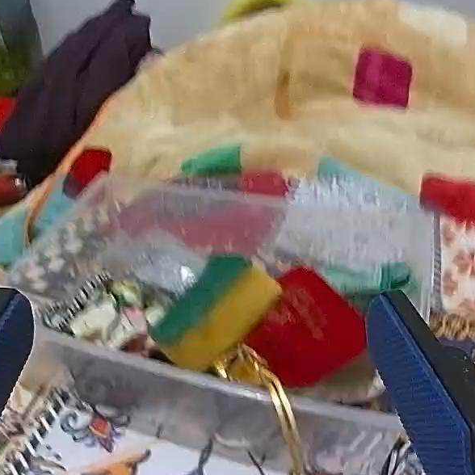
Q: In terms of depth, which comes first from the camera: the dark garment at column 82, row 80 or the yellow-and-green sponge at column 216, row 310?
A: yellow-and-green sponge
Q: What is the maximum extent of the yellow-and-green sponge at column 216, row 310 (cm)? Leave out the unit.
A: 6.7
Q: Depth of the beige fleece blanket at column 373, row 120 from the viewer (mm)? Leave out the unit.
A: 642
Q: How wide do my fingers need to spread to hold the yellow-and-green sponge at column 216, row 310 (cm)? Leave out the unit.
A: 3.9
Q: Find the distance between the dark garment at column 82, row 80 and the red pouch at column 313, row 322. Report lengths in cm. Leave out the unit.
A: 77.6
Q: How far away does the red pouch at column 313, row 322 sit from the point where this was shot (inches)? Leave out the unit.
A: 9.7
